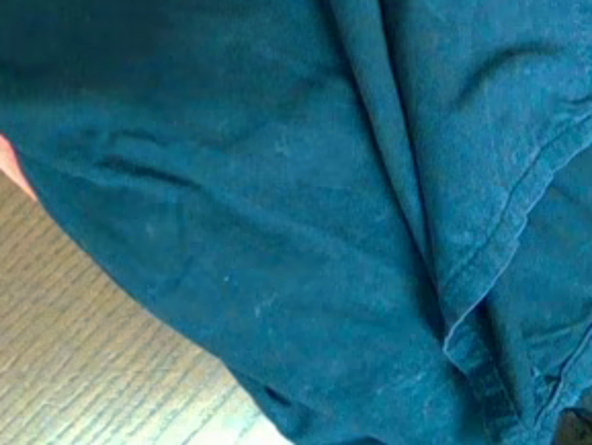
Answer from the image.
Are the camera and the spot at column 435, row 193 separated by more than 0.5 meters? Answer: nope
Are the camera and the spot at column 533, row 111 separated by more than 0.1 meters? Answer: yep
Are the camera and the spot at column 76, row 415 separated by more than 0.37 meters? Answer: nope
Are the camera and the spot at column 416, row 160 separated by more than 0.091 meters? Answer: yep
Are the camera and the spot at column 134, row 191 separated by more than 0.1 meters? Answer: yep
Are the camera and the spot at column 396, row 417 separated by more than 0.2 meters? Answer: yep
